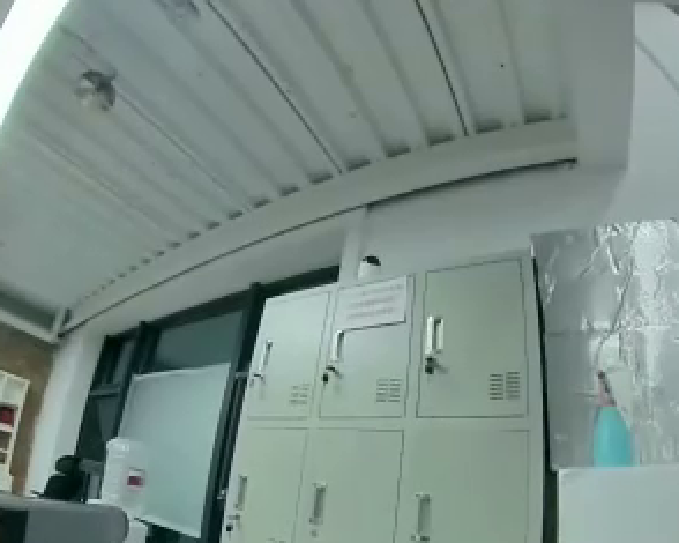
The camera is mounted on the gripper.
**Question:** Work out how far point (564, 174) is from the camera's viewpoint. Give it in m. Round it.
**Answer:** about 1.51 m

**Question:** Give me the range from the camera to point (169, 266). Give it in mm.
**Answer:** about 2814 mm

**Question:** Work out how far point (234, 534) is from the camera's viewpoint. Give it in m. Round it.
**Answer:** about 0.82 m

